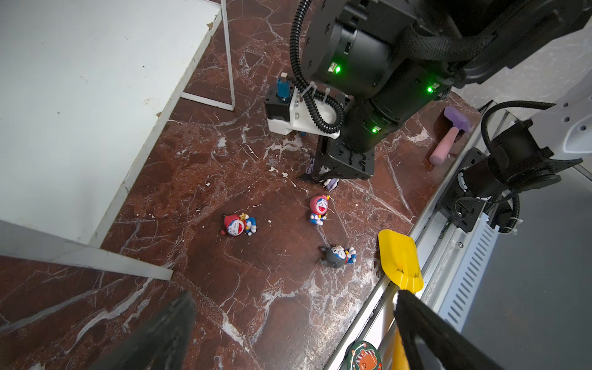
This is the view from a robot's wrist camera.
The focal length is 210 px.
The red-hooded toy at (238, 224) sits 29 cm from the camera.
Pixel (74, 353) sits 23 cm from the camera.
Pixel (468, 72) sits 15 cm from the camera.
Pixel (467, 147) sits 48 cm from the camera.
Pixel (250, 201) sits 34 cm from the camera.
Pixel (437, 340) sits 7 cm from the camera.
